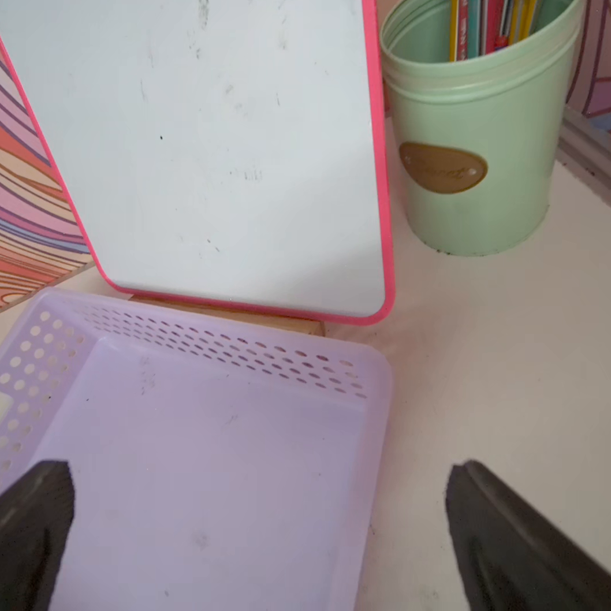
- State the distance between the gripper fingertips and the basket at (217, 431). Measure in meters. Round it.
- 0.24 m.
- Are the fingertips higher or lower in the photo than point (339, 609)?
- Higher.
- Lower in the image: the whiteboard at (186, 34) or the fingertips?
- The fingertips.
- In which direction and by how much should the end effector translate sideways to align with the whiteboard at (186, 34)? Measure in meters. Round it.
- Left 0.05 m.
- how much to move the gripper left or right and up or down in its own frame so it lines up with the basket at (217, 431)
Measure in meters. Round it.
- Left 0.04 m and down 0.17 m.
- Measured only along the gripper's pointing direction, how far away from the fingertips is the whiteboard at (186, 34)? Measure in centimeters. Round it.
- 19 cm.
